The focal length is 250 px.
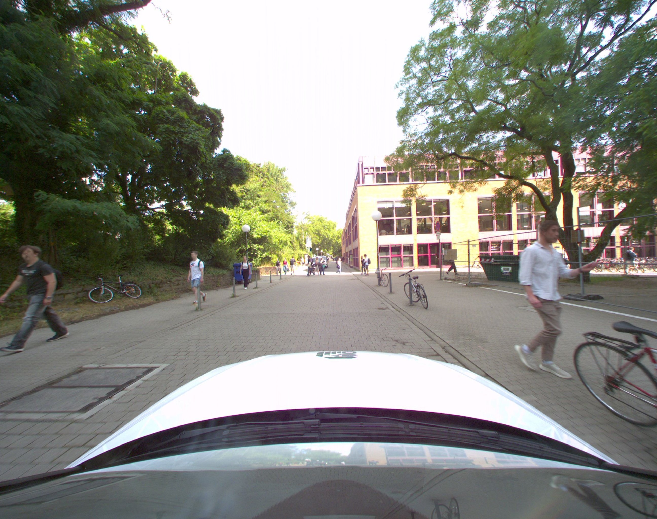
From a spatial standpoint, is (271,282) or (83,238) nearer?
(83,238)

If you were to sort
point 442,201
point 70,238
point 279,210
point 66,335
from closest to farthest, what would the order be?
point 66,335, point 70,238, point 442,201, point 279,210

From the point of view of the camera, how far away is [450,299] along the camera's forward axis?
7.85 m

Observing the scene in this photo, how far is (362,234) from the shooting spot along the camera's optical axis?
26.3 meters

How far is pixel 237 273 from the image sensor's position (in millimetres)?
15854

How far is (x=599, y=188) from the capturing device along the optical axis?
21.4ft

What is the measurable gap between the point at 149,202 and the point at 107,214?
1300cm

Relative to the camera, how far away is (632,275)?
13.8 meters

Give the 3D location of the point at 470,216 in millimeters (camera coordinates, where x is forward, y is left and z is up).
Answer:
(26222, -14652, 4372)

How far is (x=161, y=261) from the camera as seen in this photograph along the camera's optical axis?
12436 millimetres

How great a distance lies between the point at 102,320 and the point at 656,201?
1353 cm

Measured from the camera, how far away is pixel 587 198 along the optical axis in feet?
21.5

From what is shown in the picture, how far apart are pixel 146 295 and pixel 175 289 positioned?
168 cm

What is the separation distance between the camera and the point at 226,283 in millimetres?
15195

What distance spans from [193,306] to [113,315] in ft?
6.74

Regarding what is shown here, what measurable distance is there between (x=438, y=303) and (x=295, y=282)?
10392mm

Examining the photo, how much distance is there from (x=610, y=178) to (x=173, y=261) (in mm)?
16431

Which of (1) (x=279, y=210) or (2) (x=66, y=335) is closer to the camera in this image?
(2) (x=66, y=335)

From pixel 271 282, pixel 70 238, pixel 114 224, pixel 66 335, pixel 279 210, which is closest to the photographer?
pixel 66 335

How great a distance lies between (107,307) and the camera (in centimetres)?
781

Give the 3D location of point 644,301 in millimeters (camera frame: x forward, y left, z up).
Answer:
(5980, -7579, -1039)

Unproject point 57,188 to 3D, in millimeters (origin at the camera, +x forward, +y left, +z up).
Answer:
(7743, 8681, 2172)

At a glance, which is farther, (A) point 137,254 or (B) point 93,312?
(A) point 137,254
